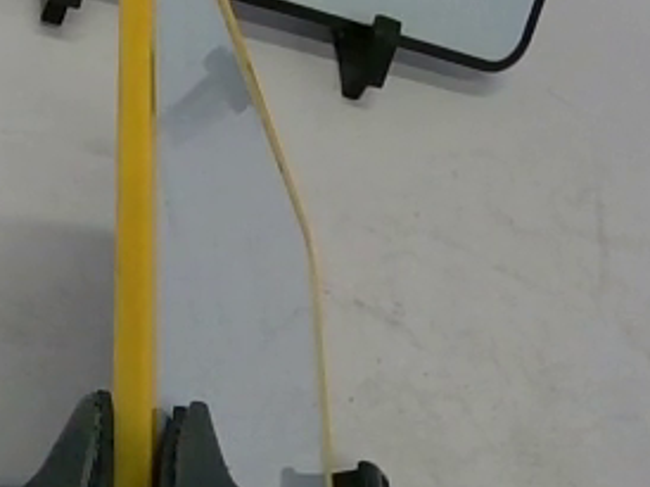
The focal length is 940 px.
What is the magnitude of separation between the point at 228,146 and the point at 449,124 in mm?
274

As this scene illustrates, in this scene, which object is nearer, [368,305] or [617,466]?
[368,305]

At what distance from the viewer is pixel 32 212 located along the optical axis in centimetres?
33.6

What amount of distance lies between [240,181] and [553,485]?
24.7cm

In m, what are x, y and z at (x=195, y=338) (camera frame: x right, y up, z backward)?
(-0.023, -0.017, -0.165)

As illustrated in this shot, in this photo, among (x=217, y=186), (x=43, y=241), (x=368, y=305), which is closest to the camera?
(x=217, y=186)

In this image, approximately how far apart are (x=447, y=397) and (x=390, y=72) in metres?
0.168

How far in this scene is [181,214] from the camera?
16.9cm

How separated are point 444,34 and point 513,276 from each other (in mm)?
120

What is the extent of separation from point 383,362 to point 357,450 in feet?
0.140

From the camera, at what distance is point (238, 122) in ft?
0.812

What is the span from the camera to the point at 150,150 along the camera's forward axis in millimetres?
146

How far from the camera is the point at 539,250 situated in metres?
0.481

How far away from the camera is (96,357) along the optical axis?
325 mm

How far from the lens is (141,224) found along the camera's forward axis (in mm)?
138

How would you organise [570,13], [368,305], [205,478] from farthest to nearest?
[570,13], [368,305], [205,478]

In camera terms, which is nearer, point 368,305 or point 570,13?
point 368,305

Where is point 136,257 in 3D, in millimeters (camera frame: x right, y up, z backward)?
(-28, -2, -135)

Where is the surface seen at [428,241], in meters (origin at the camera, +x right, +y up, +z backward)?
(0.046, 0.000, -0.442)

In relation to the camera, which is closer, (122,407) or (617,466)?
(122,407)

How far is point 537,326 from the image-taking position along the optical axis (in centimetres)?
45.7

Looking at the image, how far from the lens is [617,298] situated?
1.633 feet

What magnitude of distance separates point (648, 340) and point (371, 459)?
194 mm
